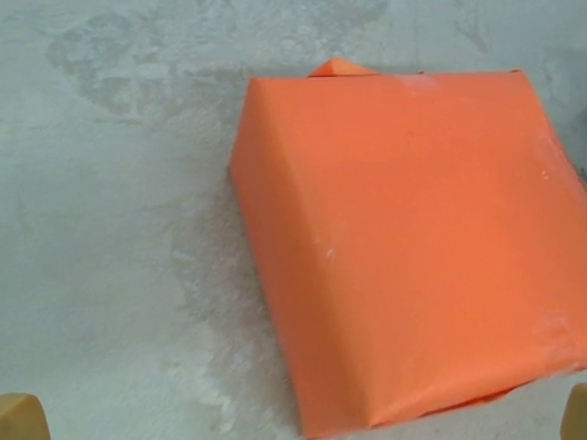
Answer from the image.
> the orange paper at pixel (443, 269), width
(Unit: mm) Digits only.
158
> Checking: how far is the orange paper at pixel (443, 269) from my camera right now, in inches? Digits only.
8.0
